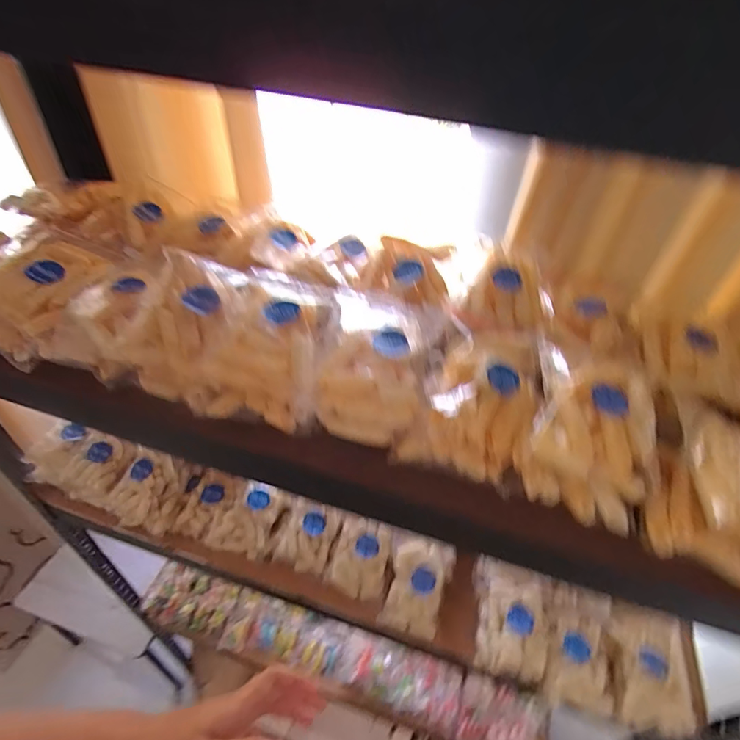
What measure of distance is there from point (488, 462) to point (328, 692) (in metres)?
0.91

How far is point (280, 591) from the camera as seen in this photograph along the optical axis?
24.06 inches

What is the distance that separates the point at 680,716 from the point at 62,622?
1565 mm

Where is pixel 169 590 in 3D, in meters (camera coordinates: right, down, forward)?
(-0.476, 0.524, 1.070)

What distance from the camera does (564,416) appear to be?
33.4 centimetres

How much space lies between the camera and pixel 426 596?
0.53 m

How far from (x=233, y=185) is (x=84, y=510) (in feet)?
1.65

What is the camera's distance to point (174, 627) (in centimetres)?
102.9

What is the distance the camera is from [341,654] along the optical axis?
3.365 feet

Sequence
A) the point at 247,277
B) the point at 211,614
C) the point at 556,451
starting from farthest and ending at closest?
the point at 211,614 > the point at 247,277 > the point at 556,451

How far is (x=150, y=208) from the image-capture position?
0.51 metres

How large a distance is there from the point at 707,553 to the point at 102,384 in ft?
1.54

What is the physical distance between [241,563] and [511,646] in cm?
35.0

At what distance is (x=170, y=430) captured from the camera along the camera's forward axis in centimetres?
39.3

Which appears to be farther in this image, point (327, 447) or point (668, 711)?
point (668, 711)

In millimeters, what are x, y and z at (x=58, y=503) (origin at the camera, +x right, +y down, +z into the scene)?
(-444, 190, 641)

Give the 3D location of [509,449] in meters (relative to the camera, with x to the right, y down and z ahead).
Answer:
(0.102, 0.058, 0.328)

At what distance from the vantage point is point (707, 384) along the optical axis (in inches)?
15.62

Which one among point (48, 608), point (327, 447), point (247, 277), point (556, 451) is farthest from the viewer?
point (48, 608)

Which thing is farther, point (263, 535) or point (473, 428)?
point (263, 535)

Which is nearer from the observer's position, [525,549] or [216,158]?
[525,549]

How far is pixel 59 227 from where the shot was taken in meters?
0.47

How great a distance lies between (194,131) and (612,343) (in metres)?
0.49
